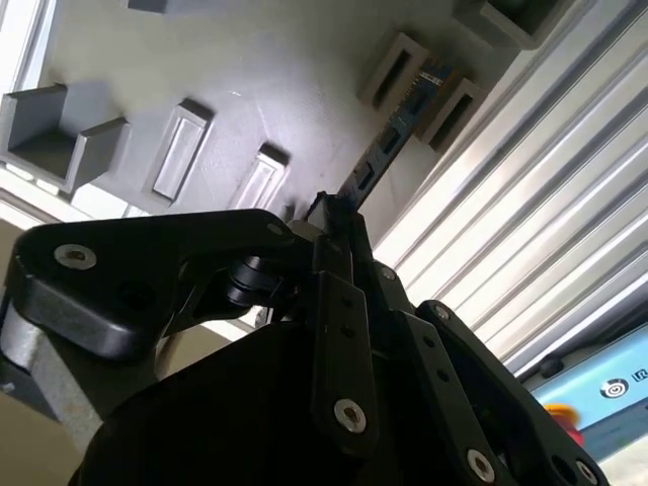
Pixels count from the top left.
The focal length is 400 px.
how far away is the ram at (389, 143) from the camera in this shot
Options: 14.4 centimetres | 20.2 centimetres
14.4 centimetres
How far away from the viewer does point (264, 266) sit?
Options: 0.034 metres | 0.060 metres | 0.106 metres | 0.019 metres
0.106 metres
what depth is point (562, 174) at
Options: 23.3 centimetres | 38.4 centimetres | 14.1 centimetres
23.3 centimetres
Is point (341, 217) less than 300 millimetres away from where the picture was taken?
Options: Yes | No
Yes
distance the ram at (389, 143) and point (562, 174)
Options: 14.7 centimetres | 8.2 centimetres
14.7 centimetres
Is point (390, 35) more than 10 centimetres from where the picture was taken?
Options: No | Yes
Yes
